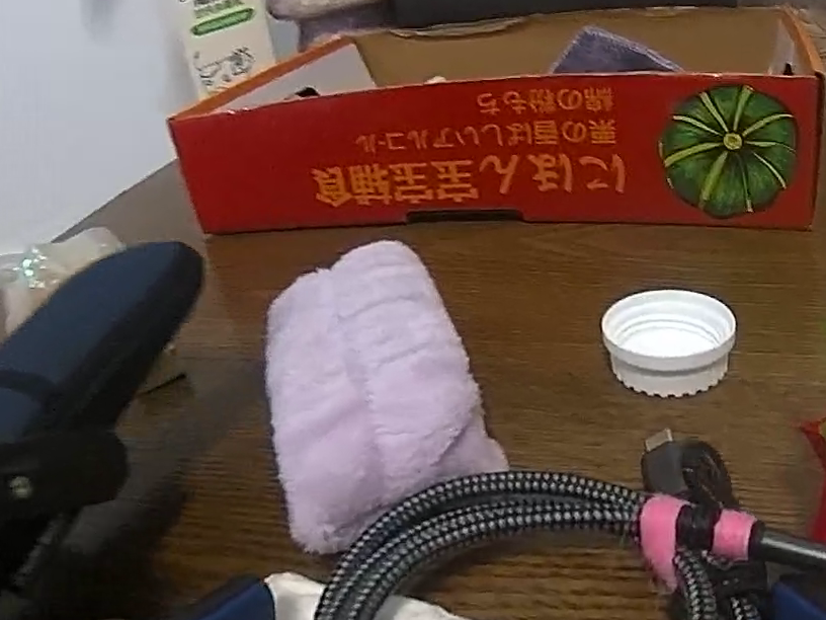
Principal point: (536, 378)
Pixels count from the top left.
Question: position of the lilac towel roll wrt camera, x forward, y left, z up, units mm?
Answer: (182, 38, 5)

